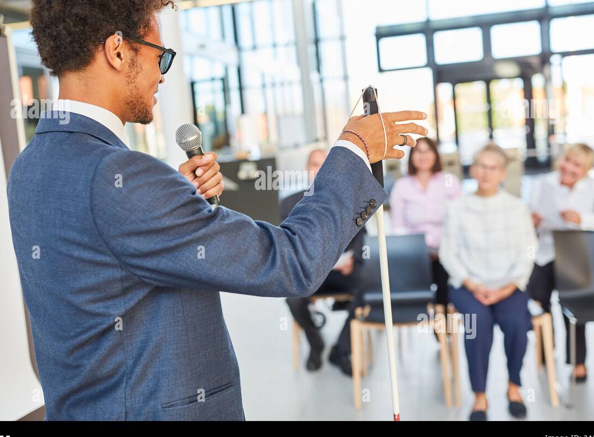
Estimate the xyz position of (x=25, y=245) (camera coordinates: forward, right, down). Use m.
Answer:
(1.03, -0.45, 0.04)

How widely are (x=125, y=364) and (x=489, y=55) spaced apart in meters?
15.2

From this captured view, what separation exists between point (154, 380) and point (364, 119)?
1.83 feet

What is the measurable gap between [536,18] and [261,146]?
8265 mm

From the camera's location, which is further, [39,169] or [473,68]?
[473,68]

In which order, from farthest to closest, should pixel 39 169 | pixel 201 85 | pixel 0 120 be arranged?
1. pixel 201 85
2. pixel 0 120
3. pixel 39 169

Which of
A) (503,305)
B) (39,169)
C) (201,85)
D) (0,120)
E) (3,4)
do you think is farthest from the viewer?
(201,85)

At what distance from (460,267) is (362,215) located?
9.35 feet

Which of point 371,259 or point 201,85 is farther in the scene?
point 201,85

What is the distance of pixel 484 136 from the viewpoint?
1480 cm

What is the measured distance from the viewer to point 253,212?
8747 mm

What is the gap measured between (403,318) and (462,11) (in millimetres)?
13059

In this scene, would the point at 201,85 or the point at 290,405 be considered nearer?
the point at 290,405

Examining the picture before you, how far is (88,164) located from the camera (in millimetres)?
945

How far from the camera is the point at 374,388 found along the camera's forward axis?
383 cm

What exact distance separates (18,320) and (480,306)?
2416 mm

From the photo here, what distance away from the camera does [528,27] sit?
578 inches

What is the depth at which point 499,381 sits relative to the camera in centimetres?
385

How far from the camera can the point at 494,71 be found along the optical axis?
14.8m

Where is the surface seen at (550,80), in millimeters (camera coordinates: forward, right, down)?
(14352, 5739, -3130)

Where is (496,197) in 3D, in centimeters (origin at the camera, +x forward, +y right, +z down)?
(381, 120, -13)

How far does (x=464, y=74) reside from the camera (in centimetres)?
1507

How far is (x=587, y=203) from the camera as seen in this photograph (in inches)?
165
